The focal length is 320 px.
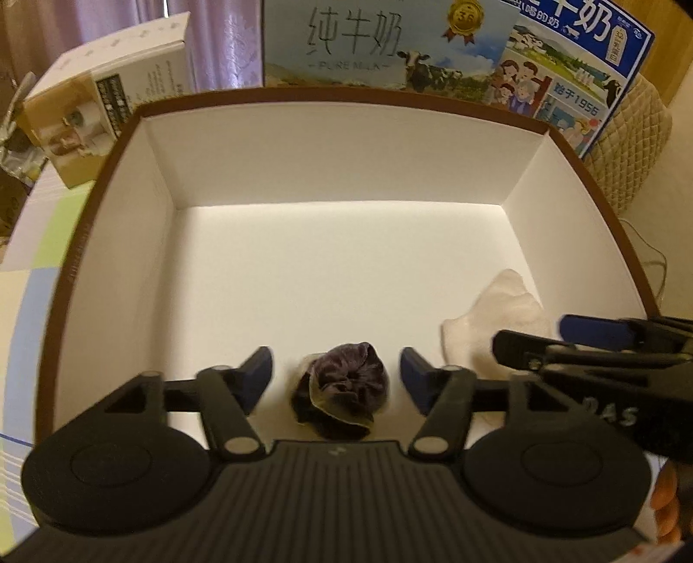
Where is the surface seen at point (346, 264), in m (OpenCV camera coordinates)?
(0.005, -0.010, 0.260)

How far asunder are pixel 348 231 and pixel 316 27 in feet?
0.63

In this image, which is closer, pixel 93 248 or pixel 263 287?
pixel 93 248

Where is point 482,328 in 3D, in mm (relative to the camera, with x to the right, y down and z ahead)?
(100, 36, 209)

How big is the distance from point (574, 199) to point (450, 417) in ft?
0.78

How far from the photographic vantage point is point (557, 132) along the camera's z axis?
21.5 cm

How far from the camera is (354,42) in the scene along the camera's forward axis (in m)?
0.25

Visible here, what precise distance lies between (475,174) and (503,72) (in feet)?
0.70

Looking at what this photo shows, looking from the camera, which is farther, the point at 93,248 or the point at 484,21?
the point at 484,21

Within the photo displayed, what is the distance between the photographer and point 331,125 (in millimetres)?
217

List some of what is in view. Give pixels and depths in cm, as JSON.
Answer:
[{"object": "open box", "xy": [130, 181], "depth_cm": 17.3}, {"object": "dark purple velvet scrunchie", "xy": [341, 396], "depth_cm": 17.4}, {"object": "cloth", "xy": [484, 321], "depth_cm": 21.0}]

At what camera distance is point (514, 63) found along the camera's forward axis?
1.039 feet

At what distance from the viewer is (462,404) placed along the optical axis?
0.08m

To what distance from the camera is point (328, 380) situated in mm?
183

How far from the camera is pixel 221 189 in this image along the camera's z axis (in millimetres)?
257

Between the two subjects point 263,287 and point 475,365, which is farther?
point 263,287

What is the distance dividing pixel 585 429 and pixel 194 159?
0.894 ft

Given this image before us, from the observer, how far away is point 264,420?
0.20 meters
